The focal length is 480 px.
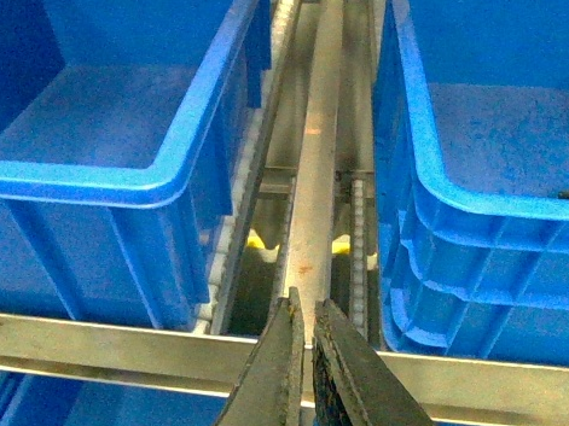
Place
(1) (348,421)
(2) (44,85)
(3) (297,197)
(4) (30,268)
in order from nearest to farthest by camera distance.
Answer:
(1) (348,421) < (4) (30,268) < (3) (297,197) < (2) (44,85)

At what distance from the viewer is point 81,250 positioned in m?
0.321

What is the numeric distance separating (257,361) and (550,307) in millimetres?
278

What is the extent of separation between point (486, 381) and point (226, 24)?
0.363 metres

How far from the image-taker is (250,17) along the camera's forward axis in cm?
47.6

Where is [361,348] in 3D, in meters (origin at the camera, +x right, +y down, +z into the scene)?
(0.013, 0.023, 0.083)

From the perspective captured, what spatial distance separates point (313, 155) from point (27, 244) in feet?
0.992

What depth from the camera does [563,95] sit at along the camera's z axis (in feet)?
2.164

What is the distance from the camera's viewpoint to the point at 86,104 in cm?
66.2

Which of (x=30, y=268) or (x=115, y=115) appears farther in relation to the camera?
(x=115, y=115)

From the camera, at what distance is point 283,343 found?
0.270 ft

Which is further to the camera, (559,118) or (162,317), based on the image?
(559,118)

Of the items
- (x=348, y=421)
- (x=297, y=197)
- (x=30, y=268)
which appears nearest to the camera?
(x=348, y=421)

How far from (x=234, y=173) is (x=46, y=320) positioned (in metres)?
0.239

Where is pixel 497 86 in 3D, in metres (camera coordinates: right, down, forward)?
(0.301, -0.180, 0.686)

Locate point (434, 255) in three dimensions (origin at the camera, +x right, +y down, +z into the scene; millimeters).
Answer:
(87, 25, 285)

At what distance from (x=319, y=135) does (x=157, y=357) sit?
11.48 inches

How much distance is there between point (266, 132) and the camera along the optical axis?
61.0 centimetres

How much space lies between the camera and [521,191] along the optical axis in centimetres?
52.5

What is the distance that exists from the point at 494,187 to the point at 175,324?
37.0 centimetres

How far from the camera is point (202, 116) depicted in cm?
31.4

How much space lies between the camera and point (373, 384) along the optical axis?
2.90 inches
